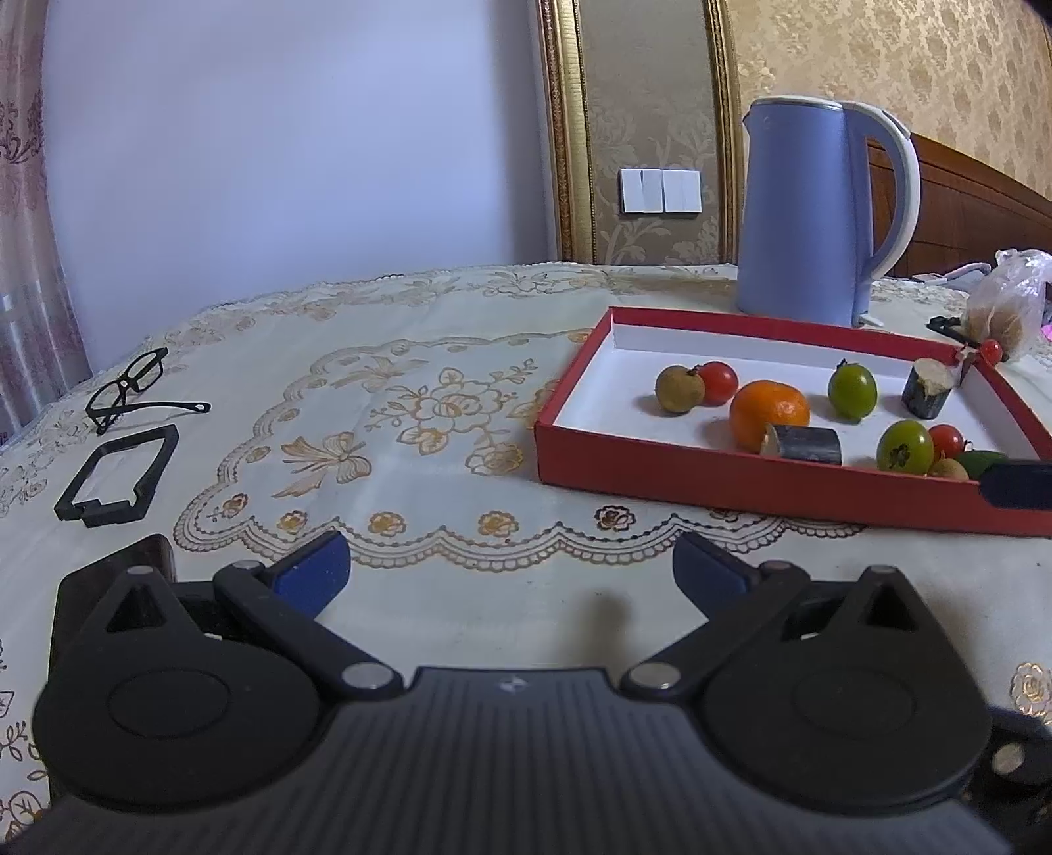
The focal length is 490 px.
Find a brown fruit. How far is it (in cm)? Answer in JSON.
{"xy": [678, 390], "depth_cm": 27.7}
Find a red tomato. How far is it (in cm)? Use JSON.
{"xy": [718, 382], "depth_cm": 28.2}
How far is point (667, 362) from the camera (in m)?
0.354
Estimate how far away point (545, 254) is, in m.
1.002
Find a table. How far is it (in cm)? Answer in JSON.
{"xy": [428, 612], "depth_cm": 17.6}
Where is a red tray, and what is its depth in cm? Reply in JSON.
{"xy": [724, 484], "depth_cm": 20.1}
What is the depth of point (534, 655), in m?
0.155
